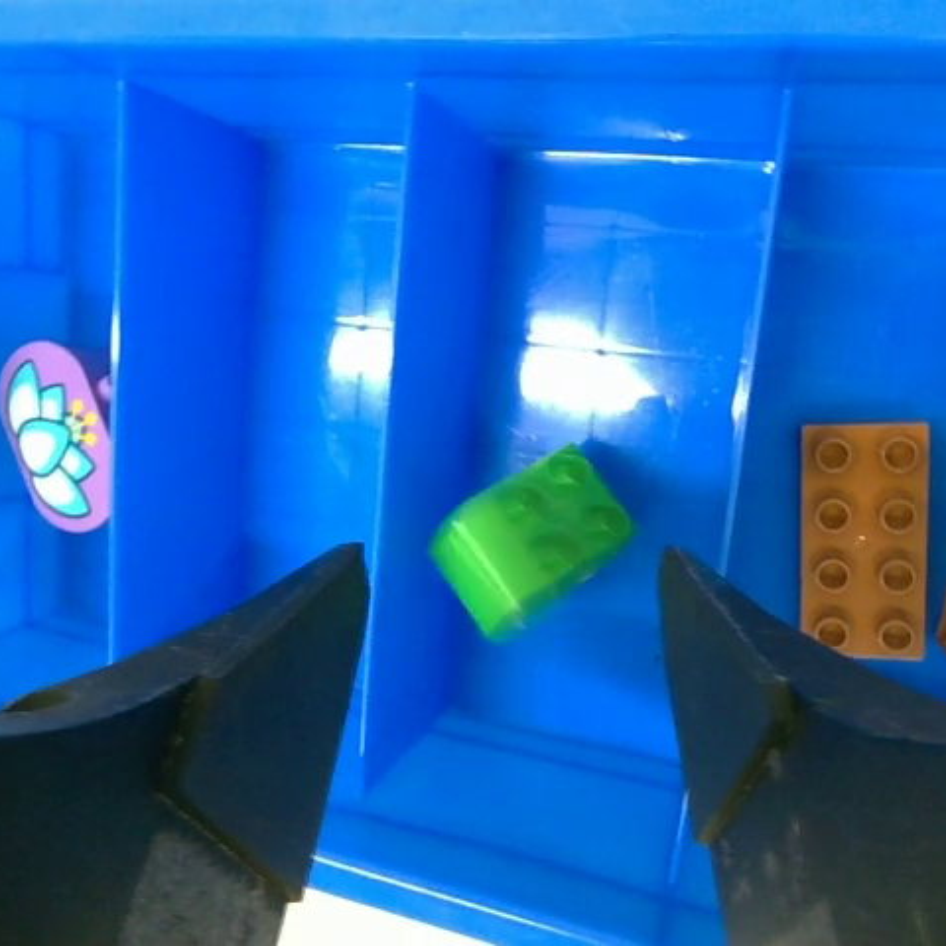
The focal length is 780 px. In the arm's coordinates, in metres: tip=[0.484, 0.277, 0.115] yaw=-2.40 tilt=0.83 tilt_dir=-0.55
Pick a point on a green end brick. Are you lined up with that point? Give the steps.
Green end brick: pixel (519, 542)
Going straight down, the gripper lands at: (587, 520)
Offset right in the image ≈ -0.015 m
Offset up in the image ≈ -0.005 m
Image right, in the arm's axes = (cos(yaw), sin(yaw)) = (cos(-2.40), sin(-2.40)) = (-0.737, -0.675)
Image up, in the arm's axes = (-sin(yaw), cos(yaw)) = (0.675, -0.737)
Move = offset right * image right + offset up * image up = -0.015 * (-0.737, -0.675) + (-0.005) * (0.675, -0.737) = (0.008, 0.014) m
New position = tip + move = (0.484, 0.277) + (0.008, 0.014) = (0.492, 0.291) m
Length of the move = sqrt(0.008^2 + 0.014^2) = 0.016 m
Lined up (within 0.02 m)? 0.016 < 0.02, so yes
